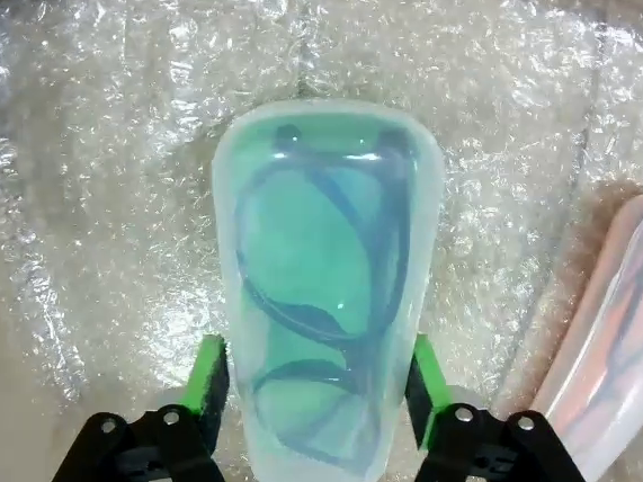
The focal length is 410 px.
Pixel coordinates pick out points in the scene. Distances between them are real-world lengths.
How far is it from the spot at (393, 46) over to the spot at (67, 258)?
~14.4 cm

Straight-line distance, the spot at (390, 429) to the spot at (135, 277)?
~11.1 cm

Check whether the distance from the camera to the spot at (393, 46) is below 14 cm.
yes

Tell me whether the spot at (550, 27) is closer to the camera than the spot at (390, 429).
yes

